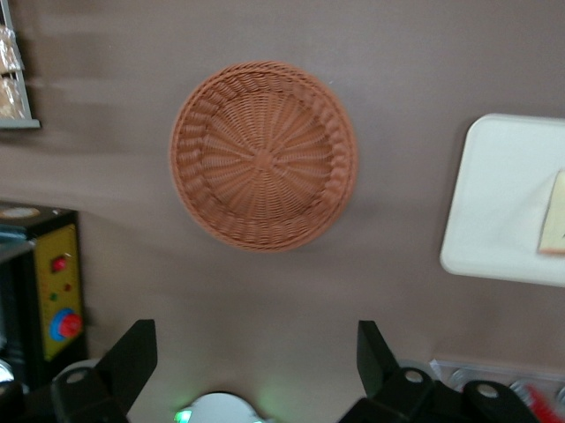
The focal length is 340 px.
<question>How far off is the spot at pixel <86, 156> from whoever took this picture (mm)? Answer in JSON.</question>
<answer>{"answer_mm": 608}</answer>
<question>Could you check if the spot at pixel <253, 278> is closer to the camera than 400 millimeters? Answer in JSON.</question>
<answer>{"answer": false}</answer>
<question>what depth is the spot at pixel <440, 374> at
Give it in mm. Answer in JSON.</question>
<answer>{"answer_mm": 649}</answer>
